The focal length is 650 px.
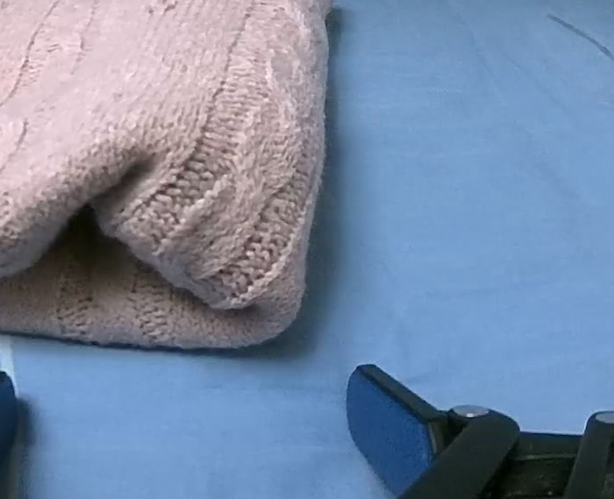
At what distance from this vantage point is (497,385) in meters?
0.158

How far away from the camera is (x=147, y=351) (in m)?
0.165

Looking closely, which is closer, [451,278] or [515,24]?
[451,278]

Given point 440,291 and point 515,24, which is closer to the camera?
point 440,291

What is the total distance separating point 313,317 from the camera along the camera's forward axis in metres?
0.176

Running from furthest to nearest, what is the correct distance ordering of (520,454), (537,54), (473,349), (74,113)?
(537,54)
(473,349)
(74,113)
(520,454)

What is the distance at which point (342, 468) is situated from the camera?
140mm

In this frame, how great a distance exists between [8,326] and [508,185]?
16.8 cm

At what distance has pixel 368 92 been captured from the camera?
10.62 inches

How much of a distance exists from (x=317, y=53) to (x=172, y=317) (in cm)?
9.0

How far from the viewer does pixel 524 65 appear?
293 mm

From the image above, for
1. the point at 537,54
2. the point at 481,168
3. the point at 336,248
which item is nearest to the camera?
the point at 336,248

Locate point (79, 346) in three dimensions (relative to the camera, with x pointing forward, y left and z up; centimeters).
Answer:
(16.5, 6.0, -2.6)

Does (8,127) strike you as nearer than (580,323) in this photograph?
Yes

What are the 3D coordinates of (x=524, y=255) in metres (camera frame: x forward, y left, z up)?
(0.194, -0.068, -0.002)

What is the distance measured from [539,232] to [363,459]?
3.96 inches

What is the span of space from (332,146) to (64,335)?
12.1 cm

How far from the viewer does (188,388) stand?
157mm

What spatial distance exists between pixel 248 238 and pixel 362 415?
4.5 cm

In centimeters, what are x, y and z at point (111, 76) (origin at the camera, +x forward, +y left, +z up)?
(15.0, 4.7, 4.2)

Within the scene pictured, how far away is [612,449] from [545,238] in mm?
124

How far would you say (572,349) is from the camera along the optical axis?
166mm

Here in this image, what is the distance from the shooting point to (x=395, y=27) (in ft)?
1.056
